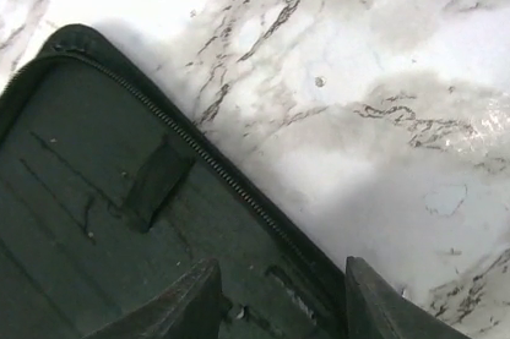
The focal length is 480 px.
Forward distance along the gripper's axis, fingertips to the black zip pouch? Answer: 0.058 meters
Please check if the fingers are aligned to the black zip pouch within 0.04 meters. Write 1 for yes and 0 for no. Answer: 0
